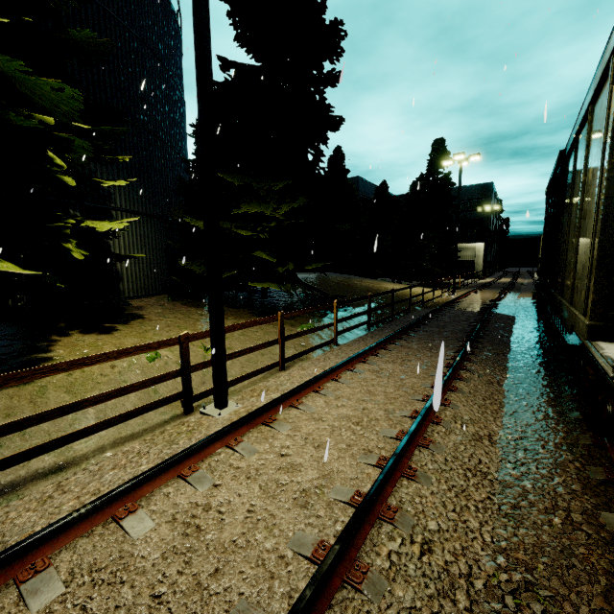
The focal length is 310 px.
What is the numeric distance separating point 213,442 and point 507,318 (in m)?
13.9

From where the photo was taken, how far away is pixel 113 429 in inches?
187

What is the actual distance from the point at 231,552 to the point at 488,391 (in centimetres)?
525

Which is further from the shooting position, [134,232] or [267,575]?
[134,232]

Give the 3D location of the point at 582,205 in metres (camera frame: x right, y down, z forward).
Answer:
(4.12, -1.51, 4.59)

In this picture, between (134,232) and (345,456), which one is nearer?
(345,456)

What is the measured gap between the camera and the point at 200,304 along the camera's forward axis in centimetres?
1167

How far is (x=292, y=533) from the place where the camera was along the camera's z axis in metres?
2.74

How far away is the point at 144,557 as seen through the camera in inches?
99.9

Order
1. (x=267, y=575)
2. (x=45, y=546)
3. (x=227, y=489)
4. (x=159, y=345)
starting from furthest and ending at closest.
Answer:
(x=159, y=345)
(x=227, y=489)
(x=45, y=546)
(x=267, y=575)

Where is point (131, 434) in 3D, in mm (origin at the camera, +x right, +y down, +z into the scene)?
(-2667, 1936, 4676)

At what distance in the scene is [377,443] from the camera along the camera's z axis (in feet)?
13.4

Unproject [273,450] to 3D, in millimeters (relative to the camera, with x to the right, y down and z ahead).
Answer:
(-430, 1861, 3984)

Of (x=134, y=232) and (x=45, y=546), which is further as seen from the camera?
(x=134, y=232)

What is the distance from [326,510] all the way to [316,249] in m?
12.4

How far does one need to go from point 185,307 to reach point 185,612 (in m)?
9.75

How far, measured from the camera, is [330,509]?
3000mm

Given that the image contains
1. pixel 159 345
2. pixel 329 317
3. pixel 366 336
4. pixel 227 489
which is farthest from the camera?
pixel 329 317

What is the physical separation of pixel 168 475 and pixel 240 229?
898 cm

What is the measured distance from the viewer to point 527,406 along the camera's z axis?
520 centimetres

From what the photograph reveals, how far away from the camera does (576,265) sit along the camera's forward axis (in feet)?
15.5

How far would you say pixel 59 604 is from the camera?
219cm

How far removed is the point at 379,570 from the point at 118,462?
3280mm
